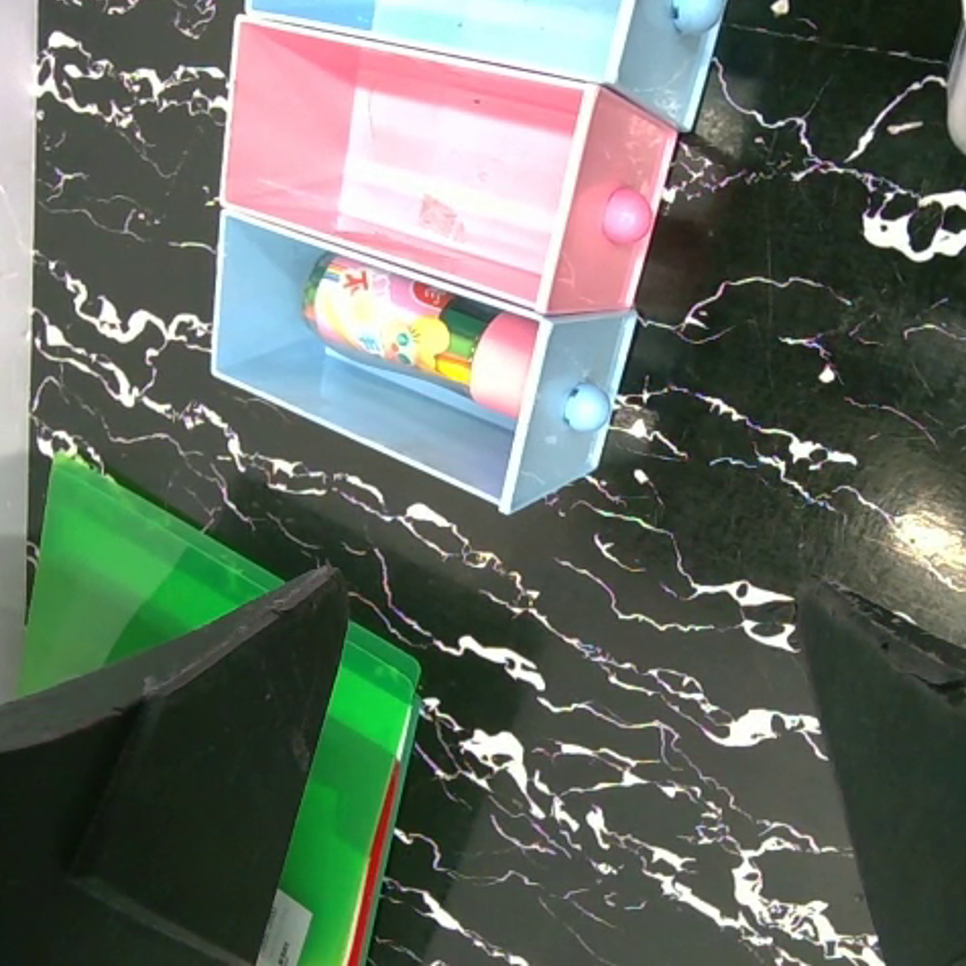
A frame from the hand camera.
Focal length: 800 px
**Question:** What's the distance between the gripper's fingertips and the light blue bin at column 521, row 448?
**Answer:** about 14.7 cm

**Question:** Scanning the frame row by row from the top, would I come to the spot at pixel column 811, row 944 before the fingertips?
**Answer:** no

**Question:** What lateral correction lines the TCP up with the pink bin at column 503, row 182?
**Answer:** left: 3.4 cm

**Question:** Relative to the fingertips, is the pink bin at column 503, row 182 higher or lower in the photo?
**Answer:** higher

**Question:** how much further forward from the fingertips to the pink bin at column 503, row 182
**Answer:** about 24.5 cm

